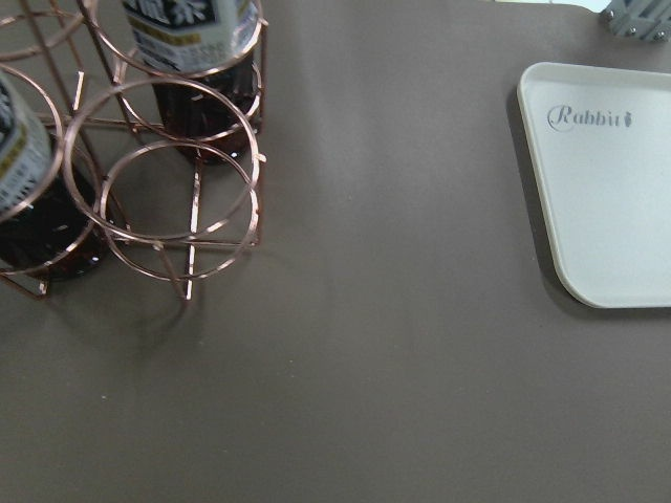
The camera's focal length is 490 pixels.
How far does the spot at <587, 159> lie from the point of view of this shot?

About 41.6 cm.

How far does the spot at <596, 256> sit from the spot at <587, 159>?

About 8.9 cm.

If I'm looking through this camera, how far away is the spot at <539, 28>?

About 46.7 cm.

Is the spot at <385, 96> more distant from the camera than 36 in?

No.

